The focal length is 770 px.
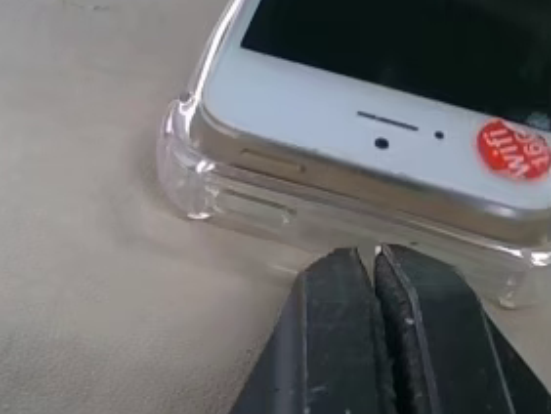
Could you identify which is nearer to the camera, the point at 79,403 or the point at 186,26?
the point at 79,403

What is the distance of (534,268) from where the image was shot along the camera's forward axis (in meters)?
0.107

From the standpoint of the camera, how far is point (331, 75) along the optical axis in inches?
4.66

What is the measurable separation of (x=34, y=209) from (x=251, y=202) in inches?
1.20

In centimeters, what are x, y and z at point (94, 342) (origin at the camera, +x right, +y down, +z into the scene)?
(-2.3, 1.7, 9.8)

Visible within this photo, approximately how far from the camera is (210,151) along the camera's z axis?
111mm

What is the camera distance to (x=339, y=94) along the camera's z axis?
0.382 ft

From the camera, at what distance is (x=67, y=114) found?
121mm

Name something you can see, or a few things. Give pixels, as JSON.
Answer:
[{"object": "clear plastic phone case", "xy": [200, 165]}]

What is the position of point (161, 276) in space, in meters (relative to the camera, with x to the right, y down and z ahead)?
(-0.015, 0.009, 0.105)

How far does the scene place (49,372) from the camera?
0.095m

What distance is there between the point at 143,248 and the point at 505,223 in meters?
0.050

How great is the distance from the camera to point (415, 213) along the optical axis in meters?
0.109

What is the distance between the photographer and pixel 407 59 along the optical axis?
0.120 metres

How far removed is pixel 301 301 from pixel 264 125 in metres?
0.033

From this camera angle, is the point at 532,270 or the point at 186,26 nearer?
the point at 532,270

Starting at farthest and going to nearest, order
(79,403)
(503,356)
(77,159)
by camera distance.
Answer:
(77,159)
(79,403)
(503,356)
